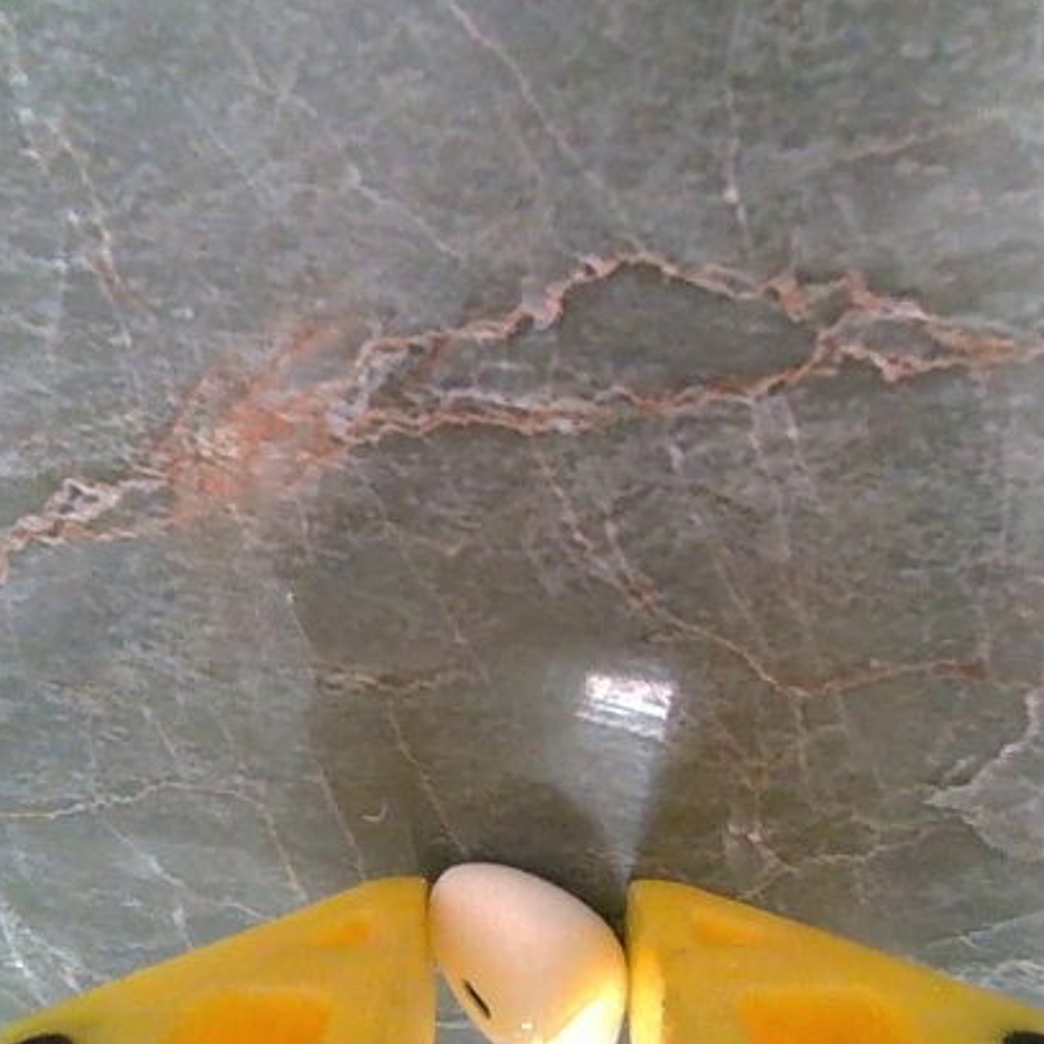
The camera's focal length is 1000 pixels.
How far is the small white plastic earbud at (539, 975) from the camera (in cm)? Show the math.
Physical size ≈ 1.5 cm
Endpoints: (477, 1028), (602, 922)
Size in pixels = √((602 − 477)² + (1028 − 922)²) = 164 px
Depth = focal length × physical size / size in pixels = 1000 × 1.5 / 164 = 9.1 cm
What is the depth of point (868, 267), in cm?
6.2
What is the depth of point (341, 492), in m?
0.075
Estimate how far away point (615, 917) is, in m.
0.092
